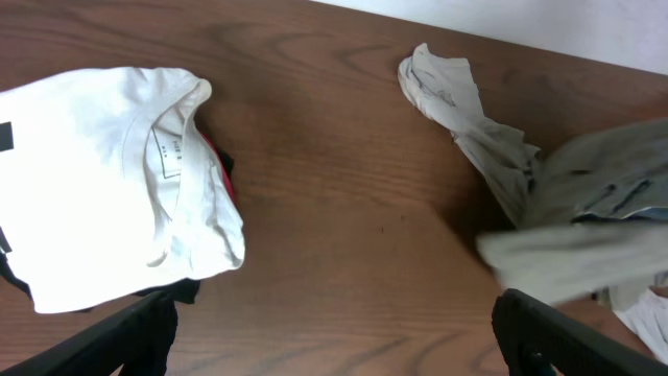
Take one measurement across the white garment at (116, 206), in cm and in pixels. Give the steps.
Actual size ≈ 20.2 cm
Endpoints: (85, 69), (136, 291)
Apparent size = √((136 - 85)² + (291 - 69)²) = 228 px
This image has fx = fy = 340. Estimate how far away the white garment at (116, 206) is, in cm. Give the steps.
Distance from the camera = focal length × actual size / apparent size = 340 × 20.2 / 228 = 30.1 cm
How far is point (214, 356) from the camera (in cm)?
38.5
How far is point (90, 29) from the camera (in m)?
0.456
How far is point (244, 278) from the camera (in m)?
0.419
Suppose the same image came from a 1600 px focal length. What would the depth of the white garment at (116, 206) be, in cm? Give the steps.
Distance from the camera = focal length × actual size / apparent size = 1600 × 20.2 / 228 = 141.8 cm
